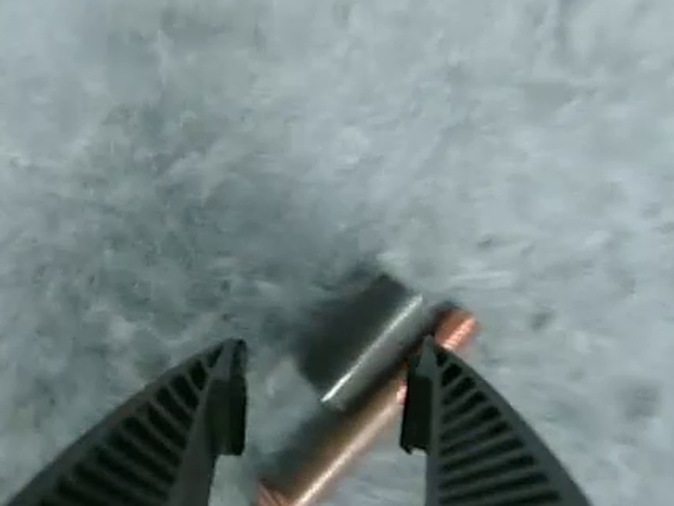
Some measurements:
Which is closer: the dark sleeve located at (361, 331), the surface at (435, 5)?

The dark sleeve located at (361, 331) is nearer.

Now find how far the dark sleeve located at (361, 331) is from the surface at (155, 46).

The distance is about 11.6 centimetres.

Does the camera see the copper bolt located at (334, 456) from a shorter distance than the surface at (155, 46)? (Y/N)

Y

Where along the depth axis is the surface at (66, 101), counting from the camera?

Roughly 22.1 centimetres from the viewpoint.

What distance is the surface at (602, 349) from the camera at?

Approximately 17.9 centimetres.

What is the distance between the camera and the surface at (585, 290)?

That's 18.3 centimetres.

